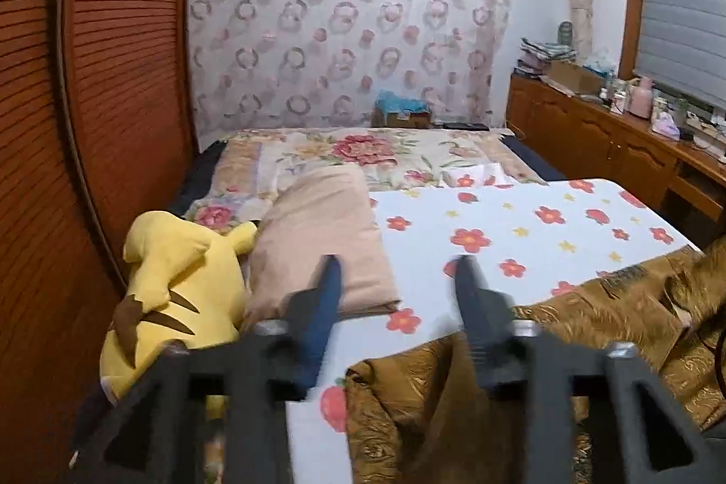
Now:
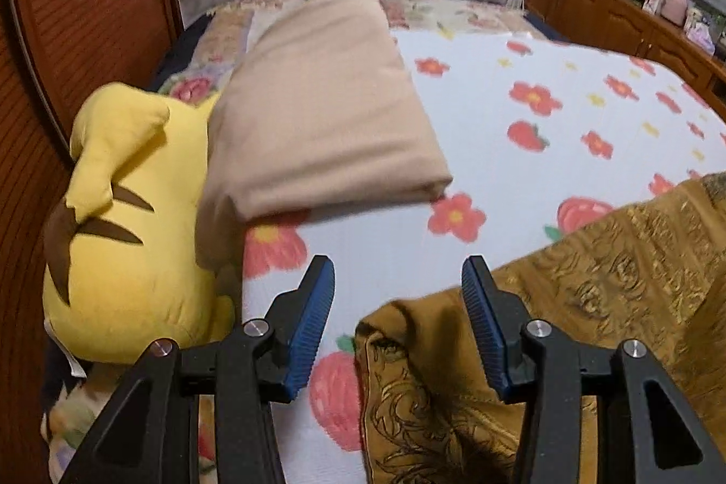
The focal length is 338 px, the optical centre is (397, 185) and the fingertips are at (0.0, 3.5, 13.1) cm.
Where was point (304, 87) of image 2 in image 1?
[316, 247]
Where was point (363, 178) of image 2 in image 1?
[348, 301]
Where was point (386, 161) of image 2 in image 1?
[361, 292]
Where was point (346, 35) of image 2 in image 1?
[339, 205]
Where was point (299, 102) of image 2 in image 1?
[313, 257]
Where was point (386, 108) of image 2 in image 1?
[362, 260]
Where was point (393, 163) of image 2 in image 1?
[365, 293]
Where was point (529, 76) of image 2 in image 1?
[469, 222]
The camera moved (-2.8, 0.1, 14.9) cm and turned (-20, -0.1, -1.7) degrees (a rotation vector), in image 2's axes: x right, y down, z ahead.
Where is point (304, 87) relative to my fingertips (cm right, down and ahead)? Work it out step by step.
Match in image 1: (316, 247)
Lens distortion: too large to triangulate
Depth ≈ 21.5 cm
Right of the camera ≈ -6.3 cm
Down from the camera ≈ -6.6 cm
Offset = (right, down, depth) - fingertips = (-6.3, -6.6, 21.5) - (0.0, 3.5, 13.1) = (-6.3, -10.1, 8.4) cm
Between the fingers? no
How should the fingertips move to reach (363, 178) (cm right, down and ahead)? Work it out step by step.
Match in image 1: (348, 301)
Lens distortion: too large to triangulate
Depth ≈ 17.8 cm
Right of the camera = (x - centre x) × depth / focal length = (363 - 397) × 17.8 / 338 = -1.8 cm
Down from the camera = (y - centre y) × depth / focal length = (178 - 185) × 17.8 / 338 = -0.4 cm
Offset = (right, down, depth) - fingertips = (-1.8, -0.4, 17.8) - (0.0, 3.5, 13.1) = (-1.8, -3.9, 4.7) cm
Between the fingers? no
